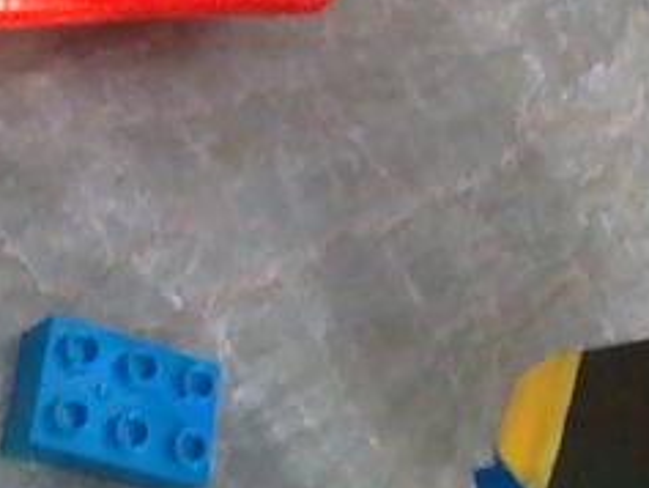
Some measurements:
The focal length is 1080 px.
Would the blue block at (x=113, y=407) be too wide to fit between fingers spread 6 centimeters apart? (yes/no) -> no
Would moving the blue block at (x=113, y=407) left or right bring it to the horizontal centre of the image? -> right
